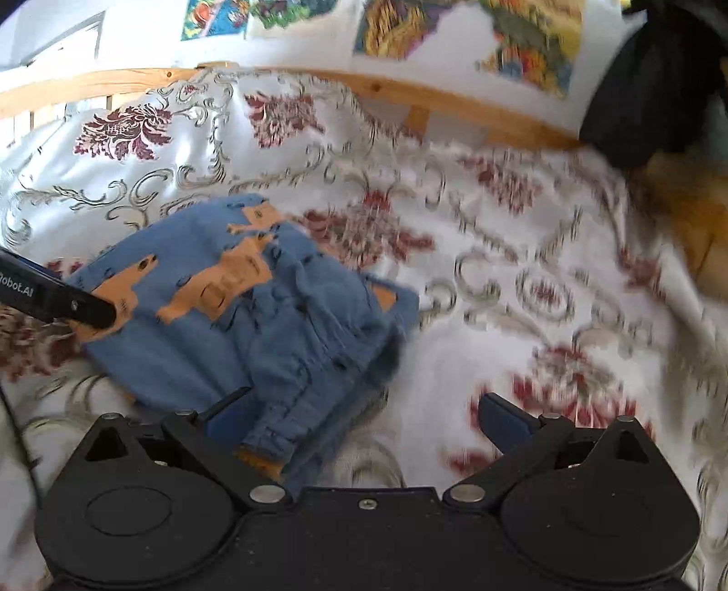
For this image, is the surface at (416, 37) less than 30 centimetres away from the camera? No
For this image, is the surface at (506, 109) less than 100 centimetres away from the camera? Yes
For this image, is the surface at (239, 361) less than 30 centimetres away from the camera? Yes
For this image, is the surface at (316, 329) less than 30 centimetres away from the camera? Yes
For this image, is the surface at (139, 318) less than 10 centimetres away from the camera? No
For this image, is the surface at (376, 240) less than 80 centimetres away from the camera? Yes
